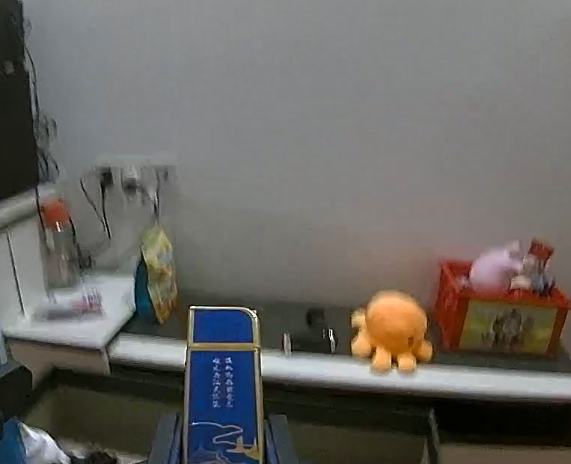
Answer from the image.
I want to know how far the box at 224,460 is from the camera. Measure in centimetres. A rough figure will do.
=> 9 cm
Which of these two is further from the camera: the spot at 92,28, the spot at 57,438?
=> the spot at 92,28
Which is nearer to the camera, would you say: the spot at 207,276 or the spot at 139,307?
=> the spot at 139,307
The spot at 139,307 and the box at 224,460: distance in centimetres? A rough figure will do.
=> 109 cm
Is the spot at 187,211 less than 200 cm out from the lens? Yes or no?
=> yes
Camera-to-spot at 388,266 range in centimetres? A rough figure will do.
=> 123 cm
Depth reading at the spot at 21,297 in centimetres? A rough figure will do.
=> 105 cm
